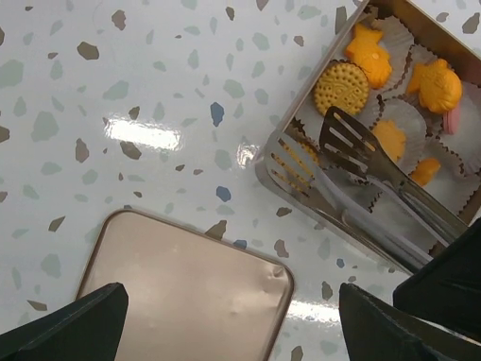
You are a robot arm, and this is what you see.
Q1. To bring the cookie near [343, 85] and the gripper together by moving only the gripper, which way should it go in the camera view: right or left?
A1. Right

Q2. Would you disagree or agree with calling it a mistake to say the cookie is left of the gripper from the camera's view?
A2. Agree

